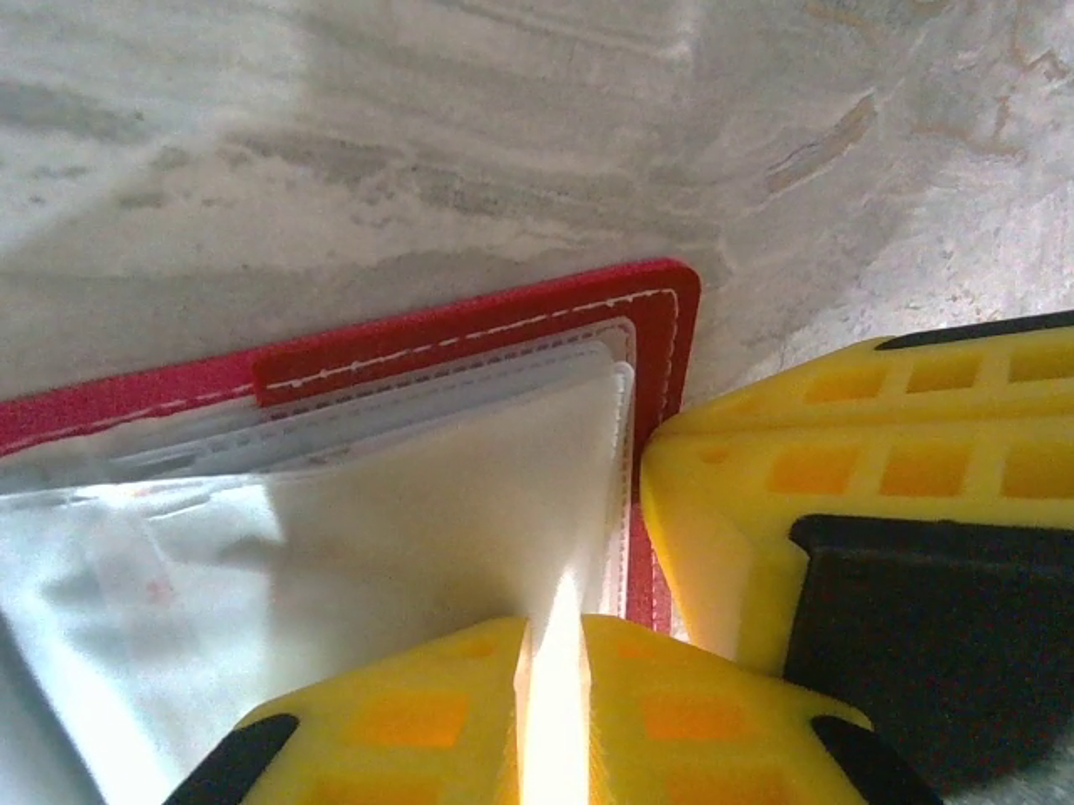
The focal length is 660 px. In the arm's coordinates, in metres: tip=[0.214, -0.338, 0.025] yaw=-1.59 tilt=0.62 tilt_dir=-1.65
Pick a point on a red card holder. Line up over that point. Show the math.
Red card holder: pixel (504, 327)
Where the gripper would land: (546, 641)
Gap right in the image ≈ -0.001 m
Gap up in the image ≈ 0.046 m
Image right, in the arm's axes = (cos(yaw), sin(yaw)) = (cos(-1.59), sin(-1.59)) = (-0.019, -1.000)
Image up, in the arm's axes = (-sin(yaw), cos(yaw)) = (1.000, -0.019)
Move = gap right * image right + gap up * image up = -0.001 * (-0.019, -1.000) + 0.046 * (1.000, -0.019) = (0.046, 0.000) m
Target = tip + move = (0.214, -0.338) + (0.046, 0.000) = (0.260, -0.338) m
Length of the move = sqrt(0.046^2 + 0.000^2) = 0.046 m
Lined up already (within 0.02 m)? 0.046 >= 0.02, so no
